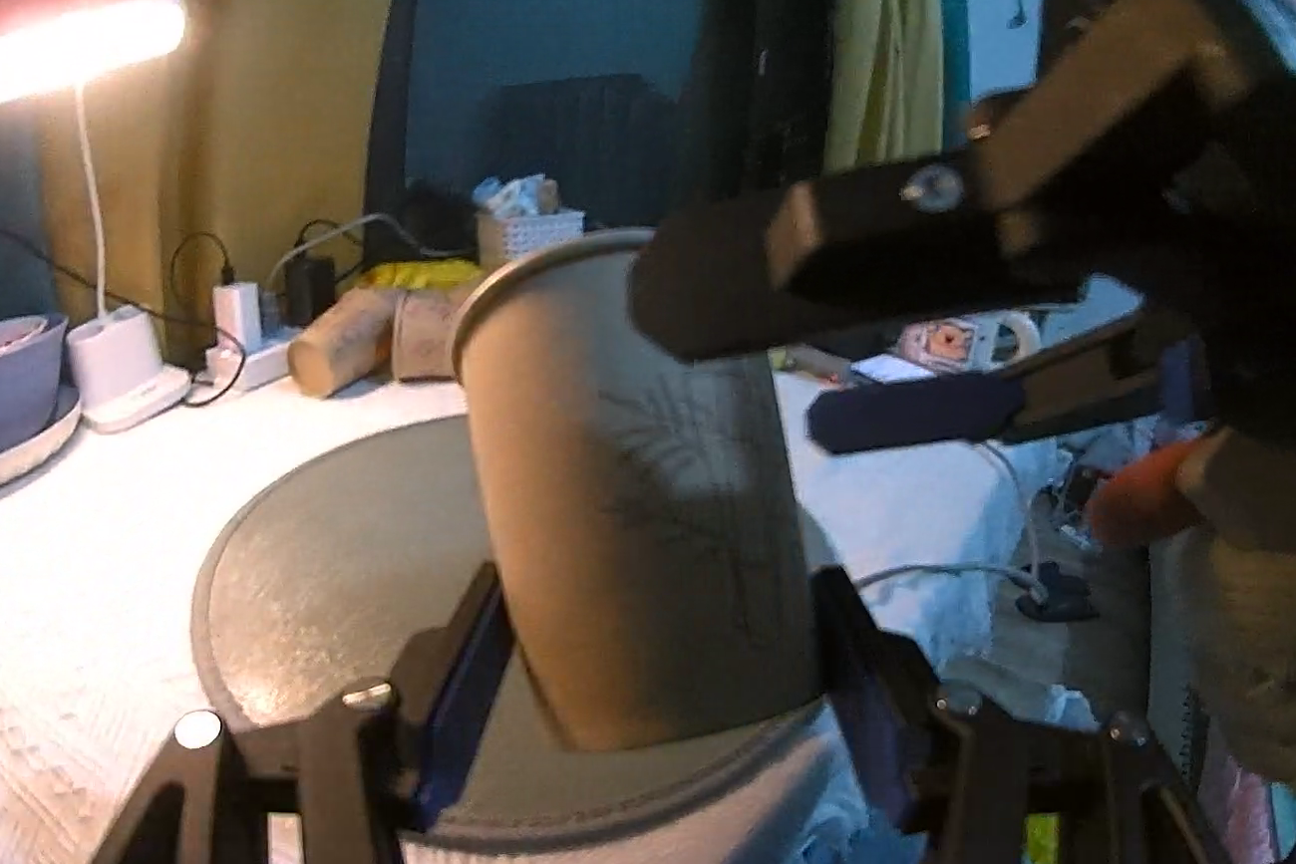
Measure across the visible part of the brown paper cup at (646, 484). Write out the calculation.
Physical size ≈ 5.2 cm
Opposite edges: (487, 518), (785, 456)
Apparent size = √((785 - 487)² + (518 - 456)²) = 304 px
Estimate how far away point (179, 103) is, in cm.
35.1
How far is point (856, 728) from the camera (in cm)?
8.5
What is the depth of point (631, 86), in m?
0.997
